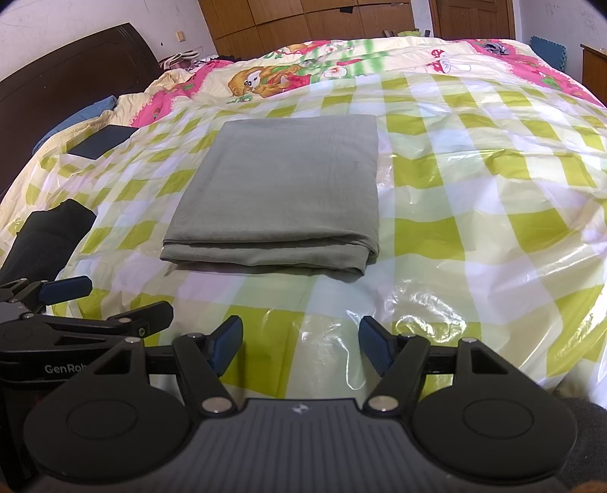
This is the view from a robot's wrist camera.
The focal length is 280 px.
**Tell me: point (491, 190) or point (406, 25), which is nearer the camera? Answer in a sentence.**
It looks like point (491, 190) is nearer.

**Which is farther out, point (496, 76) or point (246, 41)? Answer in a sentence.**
Point (246, 41) is further.

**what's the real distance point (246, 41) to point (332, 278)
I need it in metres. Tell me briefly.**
About 2.425 m.

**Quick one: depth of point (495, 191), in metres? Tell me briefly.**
Estimated at 0.215 m.

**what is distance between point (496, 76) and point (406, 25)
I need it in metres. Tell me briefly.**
Somewhere around 1.752 m.

